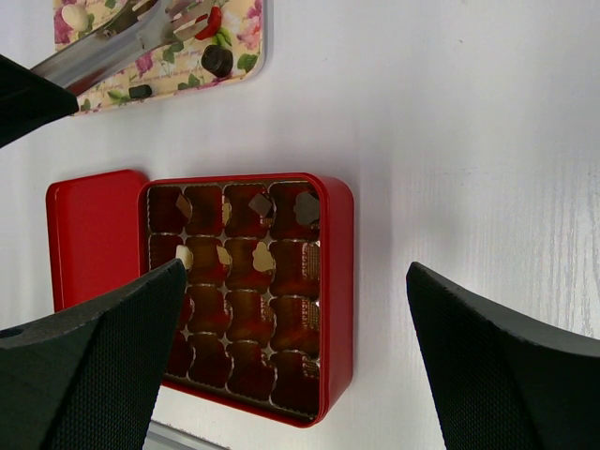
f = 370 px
If this photo were flipped left to right, which half would the red lid appear in, right or left?
Answer:
Right.
Scanning the image left to right, which of the brown insert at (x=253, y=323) or the red lid would the arm reach last?
Answer:
The brown insert.
After a quarter turn to the left, which edge would the red box at (x=103, y=230) be closer to, the top or bottom?
Answer:
Bottom.
Facing the same way as the lens, would the red box at (x=103, y=230) be off to your left or right?
Answer:
Left.
